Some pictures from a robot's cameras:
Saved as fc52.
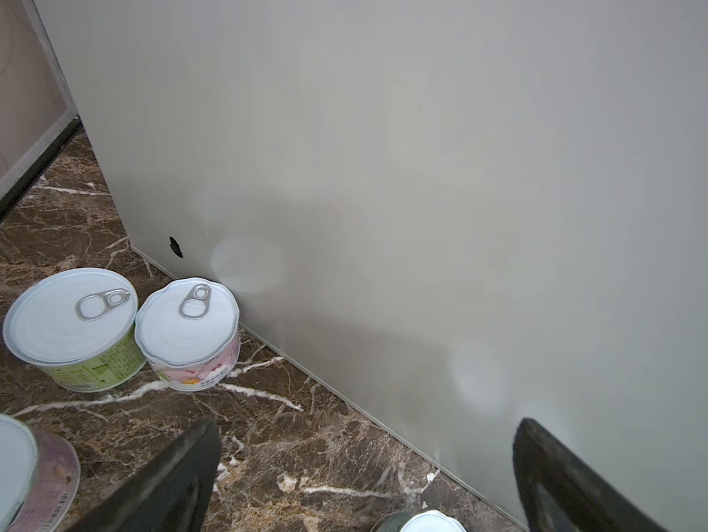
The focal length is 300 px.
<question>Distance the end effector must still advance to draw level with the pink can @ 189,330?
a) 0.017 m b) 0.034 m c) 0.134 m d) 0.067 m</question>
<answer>c</answer>
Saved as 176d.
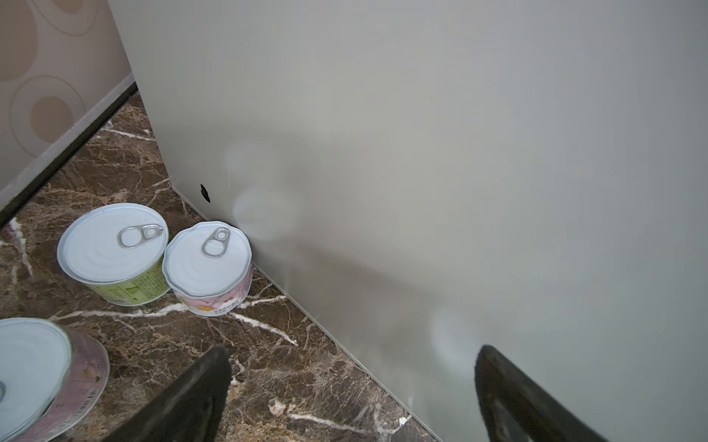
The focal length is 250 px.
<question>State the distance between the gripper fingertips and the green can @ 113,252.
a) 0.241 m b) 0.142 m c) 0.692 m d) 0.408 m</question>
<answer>a</answer>
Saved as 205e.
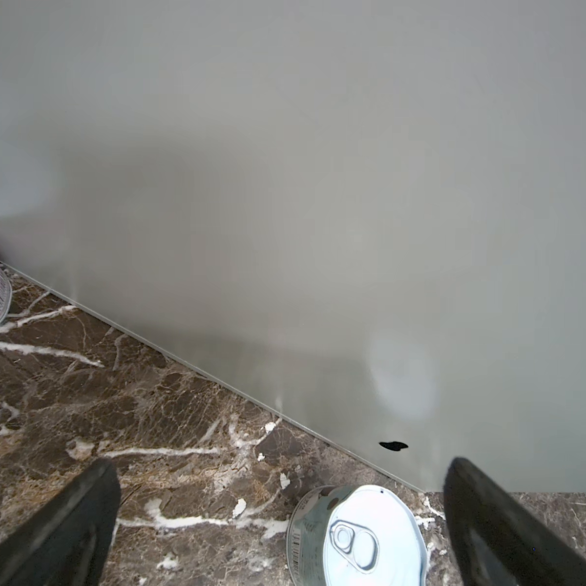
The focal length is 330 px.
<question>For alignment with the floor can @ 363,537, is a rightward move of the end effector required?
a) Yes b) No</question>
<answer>a</answer>
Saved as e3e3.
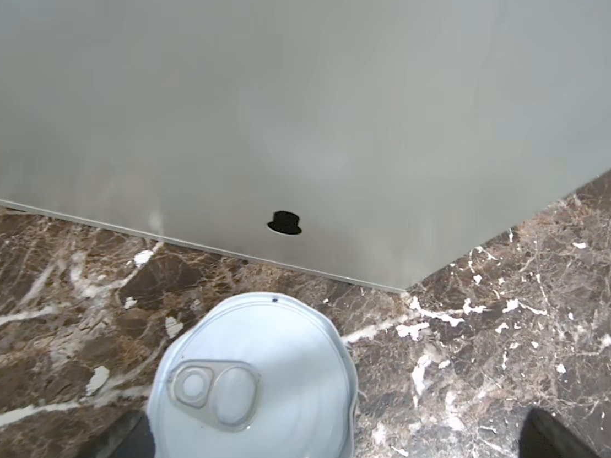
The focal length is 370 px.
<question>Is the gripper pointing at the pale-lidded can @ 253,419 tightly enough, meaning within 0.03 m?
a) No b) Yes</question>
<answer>a</answer>
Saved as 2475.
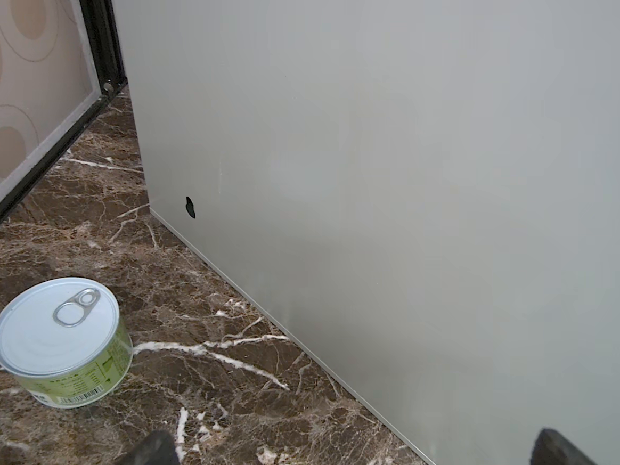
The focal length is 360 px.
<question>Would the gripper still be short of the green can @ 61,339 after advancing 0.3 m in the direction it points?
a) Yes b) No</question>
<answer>b</answer>
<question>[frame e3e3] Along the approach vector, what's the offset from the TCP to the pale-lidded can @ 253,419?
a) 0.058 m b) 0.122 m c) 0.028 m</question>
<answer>c</answer>
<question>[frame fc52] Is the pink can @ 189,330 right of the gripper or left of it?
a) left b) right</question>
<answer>a</answer>
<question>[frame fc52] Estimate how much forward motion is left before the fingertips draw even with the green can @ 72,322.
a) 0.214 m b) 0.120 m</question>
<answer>b</answer>
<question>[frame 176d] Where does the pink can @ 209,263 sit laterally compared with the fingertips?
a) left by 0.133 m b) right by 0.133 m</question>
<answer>a</answer>
